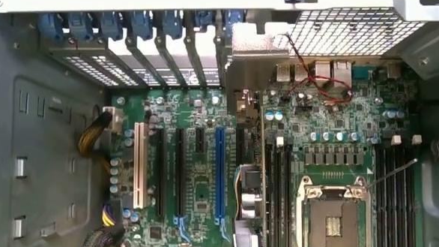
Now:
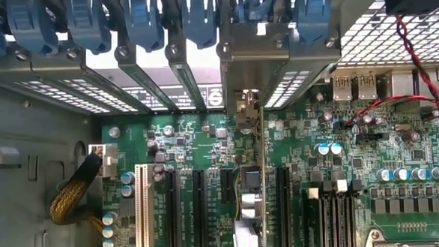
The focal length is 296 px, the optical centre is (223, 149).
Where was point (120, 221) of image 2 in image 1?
[123, 164]
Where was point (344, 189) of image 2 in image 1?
[281, 144]
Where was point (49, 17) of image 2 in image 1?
[89, 19]
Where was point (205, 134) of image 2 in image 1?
[186, 104]
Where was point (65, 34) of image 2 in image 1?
[97, 29]
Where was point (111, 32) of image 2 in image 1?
[123, 29]
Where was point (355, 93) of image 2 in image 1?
[292, 76]
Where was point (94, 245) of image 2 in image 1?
[103, 181]
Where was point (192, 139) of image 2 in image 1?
[176, 107]
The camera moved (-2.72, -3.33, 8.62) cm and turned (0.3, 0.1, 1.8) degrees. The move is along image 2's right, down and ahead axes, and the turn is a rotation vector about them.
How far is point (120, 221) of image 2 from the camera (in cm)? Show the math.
Match in image 1: (123, 164)
Lens distortion: small
Corrected for the turn = (123, 164) rotated by (-0.3, -0.1, -1.8) degrees = (123, 169)
Shift in y = 169 - 221 = -52 px
Pixels from centre = 169 - 149 = 20 px
Depth = (focal length * move down - pixels from centre * move ahead) / shift = (296 * (-3.33) - 20 * 8.62) / (-52) = (-985.68 - 172.4) / (-52) = -1158.08 / (-52) = 22.3 cm
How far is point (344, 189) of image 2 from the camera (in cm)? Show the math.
Match in image 1: (281, 144)
Lens distortion: small
Corrected for the turn = (281, 144) rotated by (-0.3, -0.1, -1.8) degrees = (280, 144)
Shift in x = 280 - 344 = -64 px
Pixels from centre = 280 - 223 = 57 px
Depth = (focal length * move right - pixels from centre * move ahead) / shift = (296 * (-2.72) - 57 * 8.62) / (-64) = (-805.12 - 491.34) / (-64) = -1296.46 / (-64) = 20.3 cm
